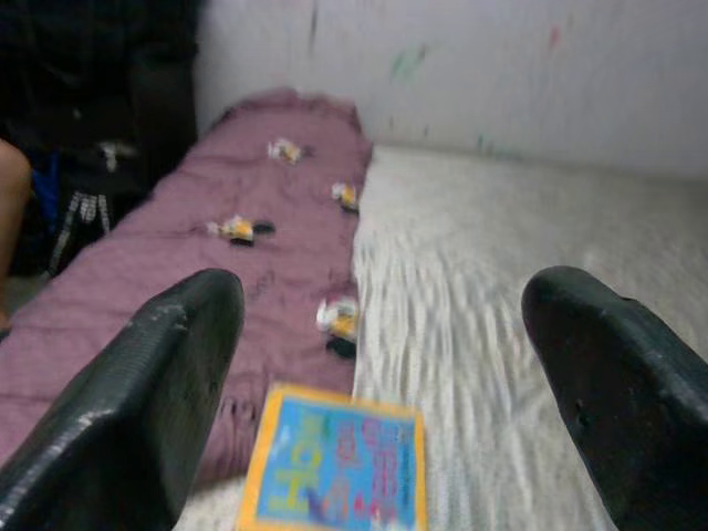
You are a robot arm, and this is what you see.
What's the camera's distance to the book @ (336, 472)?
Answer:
0.466 m
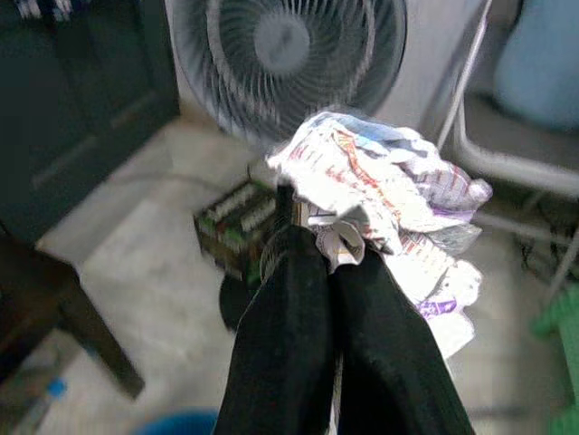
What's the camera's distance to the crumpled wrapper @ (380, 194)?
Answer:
0.089 m
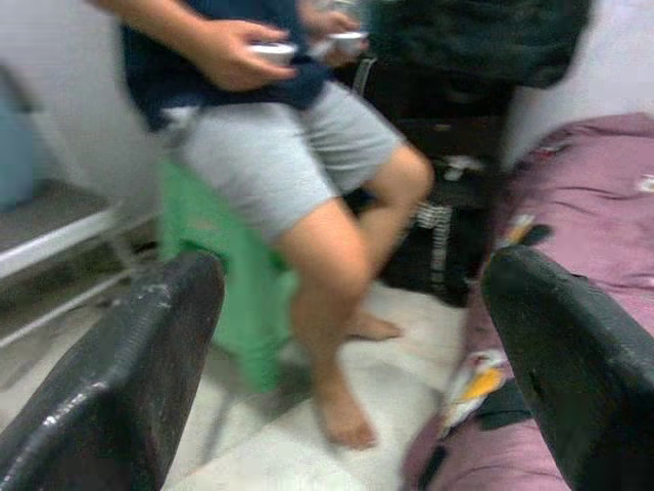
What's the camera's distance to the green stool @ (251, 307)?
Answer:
0.877 m
